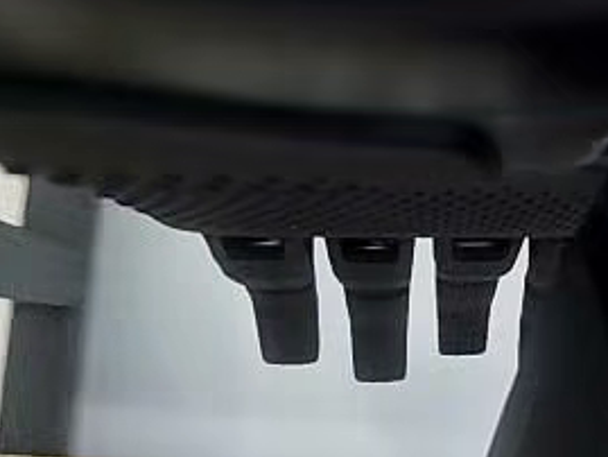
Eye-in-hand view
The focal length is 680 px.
distance from camera to the spot at (x=220, y=197): 7.6 centimetres
Euclidean distance the spot at (x=582, y=308) to the spot at (x=437, y=170): 1.9 centimetres
the spot at (x=566, y=143)–the spot at (x=403, y=152) distance: 1.4 centimetres
depth to the spot at (x=566, y=143): 5.8 centimetres
viewer distance to the spot at (x=437, y=170): 6.4 centimetres
depth reading for the spot at (x=582, y=308): 5.6 centimetres
